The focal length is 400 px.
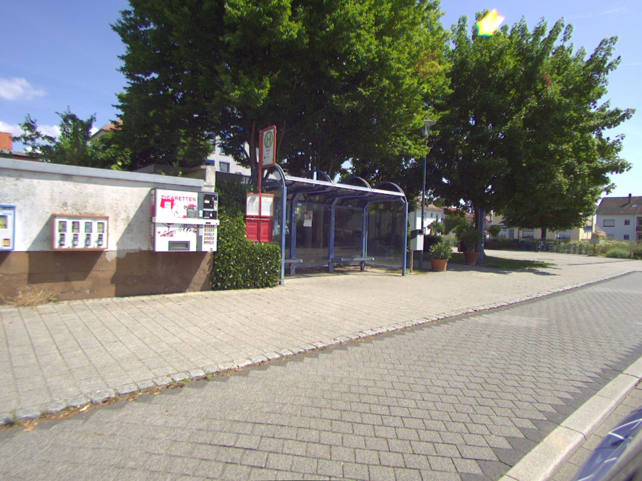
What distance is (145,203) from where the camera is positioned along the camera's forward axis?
259 inches

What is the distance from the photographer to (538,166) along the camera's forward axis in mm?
16279

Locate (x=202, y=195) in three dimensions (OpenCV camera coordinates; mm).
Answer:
(-2085, -763, 6916)

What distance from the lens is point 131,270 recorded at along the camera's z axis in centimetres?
646

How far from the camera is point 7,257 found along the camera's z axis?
5329 millimetres

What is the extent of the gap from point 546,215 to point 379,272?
1341 inches

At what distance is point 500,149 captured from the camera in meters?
15.5

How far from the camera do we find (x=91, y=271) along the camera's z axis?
6055 millimetres

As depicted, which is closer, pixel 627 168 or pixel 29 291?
pixel 29 291

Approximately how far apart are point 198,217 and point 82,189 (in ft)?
5.95

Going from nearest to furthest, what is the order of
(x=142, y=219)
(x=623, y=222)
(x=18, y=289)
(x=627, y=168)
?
1. (x=18, y=289)
2. (x=142, y=219)
3. (x=627, y=168)
4. (x=623, y=222)

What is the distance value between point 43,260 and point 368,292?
5.67 meters

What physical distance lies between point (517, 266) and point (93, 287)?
14.4 meters

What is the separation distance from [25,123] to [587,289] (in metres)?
13.8

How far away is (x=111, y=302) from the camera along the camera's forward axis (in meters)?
5.99

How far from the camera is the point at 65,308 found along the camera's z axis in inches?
214

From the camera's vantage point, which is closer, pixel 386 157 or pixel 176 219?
pixel 176 219

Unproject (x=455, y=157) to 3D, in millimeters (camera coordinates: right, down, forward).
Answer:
(5886, -3525, 17815)

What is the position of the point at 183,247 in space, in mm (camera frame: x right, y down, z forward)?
(-2365, 109, 6716)

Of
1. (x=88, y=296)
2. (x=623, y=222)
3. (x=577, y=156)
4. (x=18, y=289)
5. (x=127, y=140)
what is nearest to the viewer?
(x=18, y=289)

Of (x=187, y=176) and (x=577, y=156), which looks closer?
(x=187, y=176)

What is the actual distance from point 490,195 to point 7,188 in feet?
50.9

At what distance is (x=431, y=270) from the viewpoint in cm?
1310
